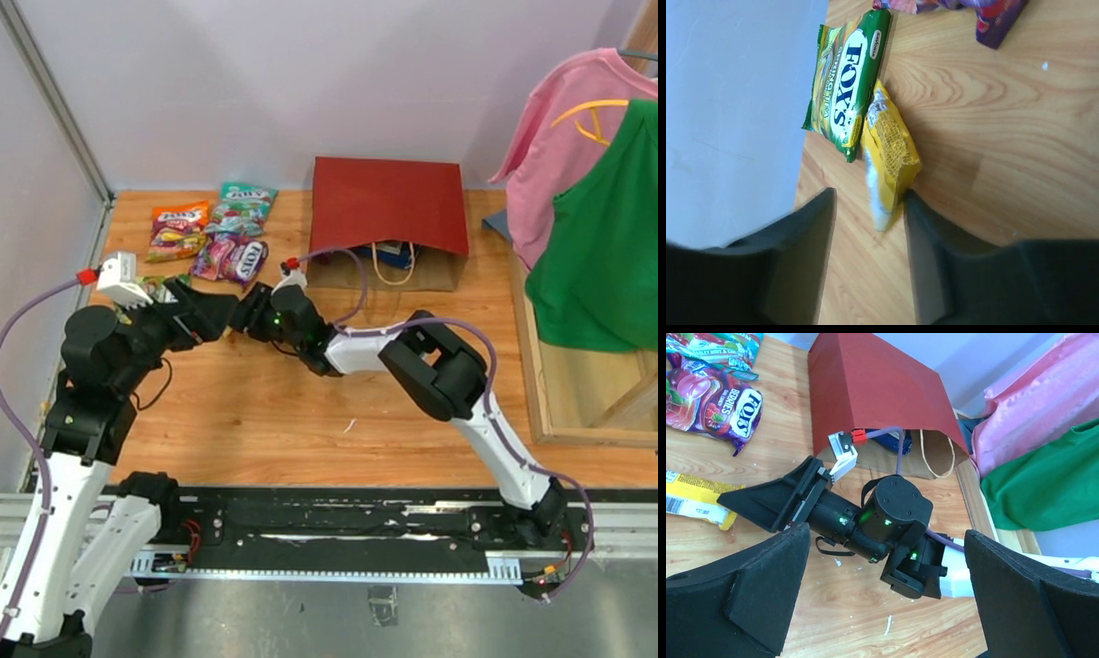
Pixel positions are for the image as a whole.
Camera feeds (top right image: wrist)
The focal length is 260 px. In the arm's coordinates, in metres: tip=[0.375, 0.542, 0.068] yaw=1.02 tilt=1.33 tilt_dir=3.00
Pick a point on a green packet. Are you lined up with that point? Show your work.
Green packet: pixel (845, 81)
Where the gripper would land if lowered straight down: (880, 196)
Gap right in the image ≈ -0.075 m
Gap up in the image ≈ 0.114 m
Image right, in the arm's axes = (cos(yaw), sin(yaw)) = (cos(1.02), sin(1.02)) = (0.523, 0.852)
Image up, in the arm's axes = (-sin(yaw), cos(yaw)) = (-0.852, 0.523)
Move = gap right × image right + gap up × image up = -0.075 × (0.523, 0.852) + 0.114 × (-0.852, 0.523) = (-0.136, -0.004) m
Target = tip + move = (0.375, 0.542) + (-0.136, -0.004) = (0.239, 0.538) m
Length of the move = √((-0.136)² + (-0.004)²) = 0.136 m
Lined up (within 0.02 m)? 0.136 ≥ 0.02, so no
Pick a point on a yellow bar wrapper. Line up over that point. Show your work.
Yellow bar wrapper: pixel (889, 145)
Where the gripper would land if lowered straight down: (880, 196)
Gap right in the image ≈ -0.001 m
Gap up in the image ≈ 0.032 m
Image right, in the arm's axes = (cos(yaw), sin(yaw)) = (cos(1.02), sin(1.02)) = (0.523, 0.852)
Image up, in the arm's axes = (-sin(yaw), cos(yaw)) = (-0.852, 0.523)
Move = gap right × image right + gap up × image up = -0.001 × (0.523, 0.852) + 0.032 × (-0.852, 0.523) = (-0.028, 0.016) m
Target = tip + move = (0.375, 0.542) + (-0.028, 0.016) = (0.347, 0.558) m
Length of the move = √((-0.028)² + 0.016²) = 0.032 m
Lined up to begin with (within 0.02 m)? 0.032 ≥ 0.02, so no
